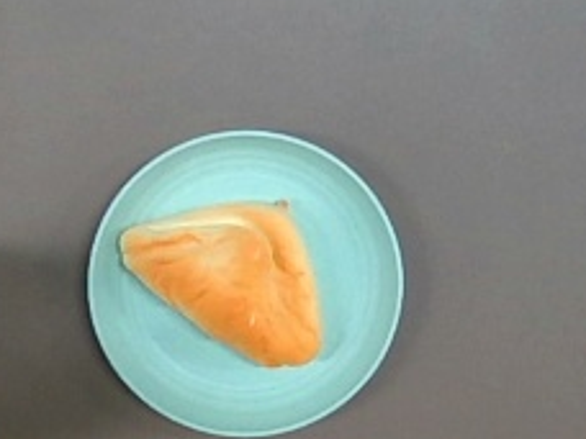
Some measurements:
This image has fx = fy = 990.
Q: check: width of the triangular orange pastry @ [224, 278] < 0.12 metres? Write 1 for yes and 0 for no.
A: 1
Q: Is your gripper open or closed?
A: I can't tell, because no part of my gripper is visible in this picture.
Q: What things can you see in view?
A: A pastry, a plate and a grey surface
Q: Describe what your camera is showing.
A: A golden-brown triangular pastry sits on a round light teal plate on a plain grey surface.
